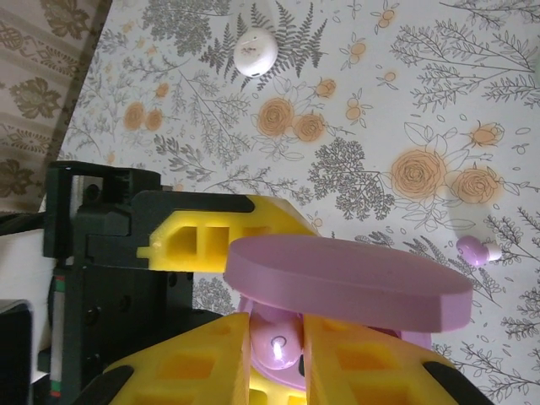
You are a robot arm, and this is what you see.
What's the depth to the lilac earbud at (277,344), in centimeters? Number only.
8.8
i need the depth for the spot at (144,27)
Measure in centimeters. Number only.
45.4
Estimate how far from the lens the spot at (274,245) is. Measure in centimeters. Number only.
8.2
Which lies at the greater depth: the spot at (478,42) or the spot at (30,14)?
spot at (30,14)
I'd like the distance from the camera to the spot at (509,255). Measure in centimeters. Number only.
22.7
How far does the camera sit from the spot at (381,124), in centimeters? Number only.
28.1
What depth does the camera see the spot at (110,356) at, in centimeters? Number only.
11.5
